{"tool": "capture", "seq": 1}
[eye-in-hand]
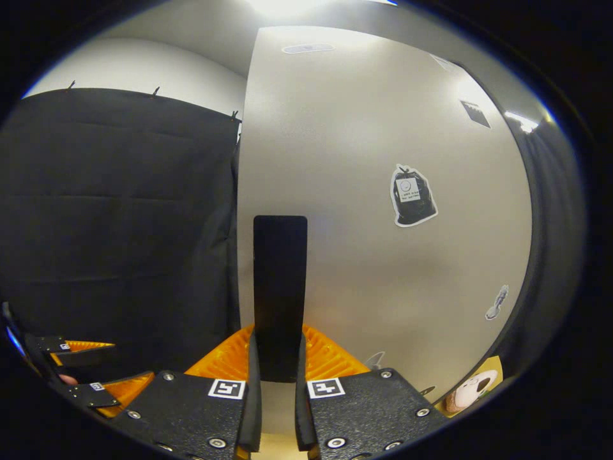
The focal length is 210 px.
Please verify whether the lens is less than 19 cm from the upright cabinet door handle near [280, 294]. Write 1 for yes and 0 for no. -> 1
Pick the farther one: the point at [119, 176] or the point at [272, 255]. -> The point at [119, 176]
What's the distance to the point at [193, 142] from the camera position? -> 81.5 cm
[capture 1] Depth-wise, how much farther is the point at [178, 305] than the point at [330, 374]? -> 63.2 cm
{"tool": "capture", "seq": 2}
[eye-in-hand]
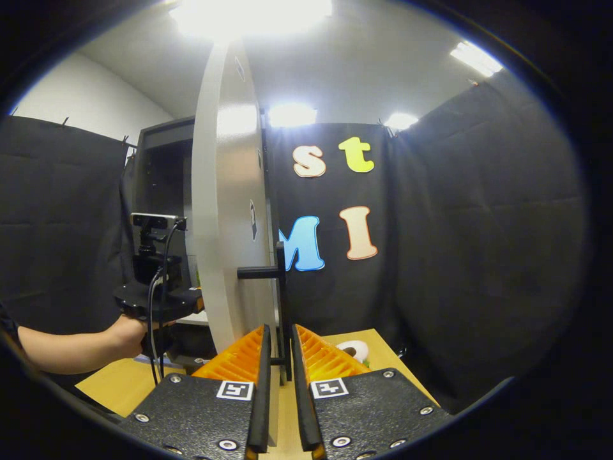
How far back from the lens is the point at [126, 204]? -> 76.5 cm
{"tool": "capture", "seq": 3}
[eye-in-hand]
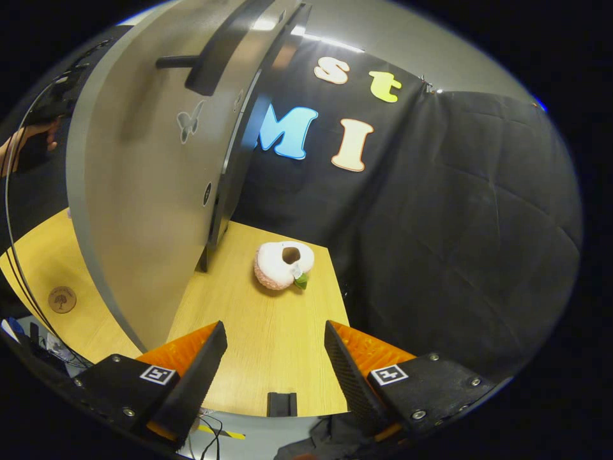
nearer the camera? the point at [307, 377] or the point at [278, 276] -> The point at [307, 377]
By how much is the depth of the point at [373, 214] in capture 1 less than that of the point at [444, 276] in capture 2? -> 58.4 cm
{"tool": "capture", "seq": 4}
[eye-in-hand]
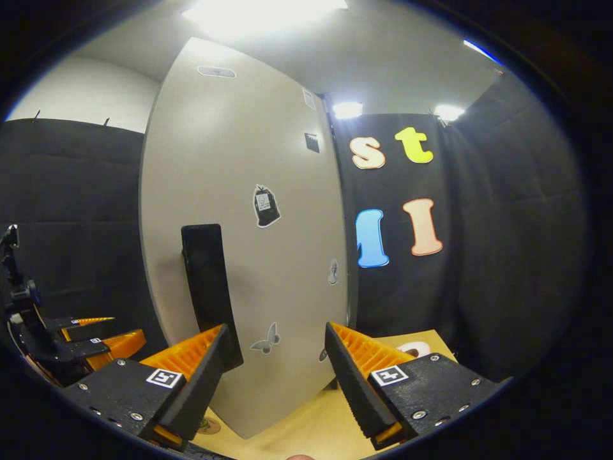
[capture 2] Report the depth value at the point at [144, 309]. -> 17.0 cm
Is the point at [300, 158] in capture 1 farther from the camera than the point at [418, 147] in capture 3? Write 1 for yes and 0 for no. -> 0
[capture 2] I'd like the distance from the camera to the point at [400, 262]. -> 98.5 cm
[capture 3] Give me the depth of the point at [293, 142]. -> 82.2 cm
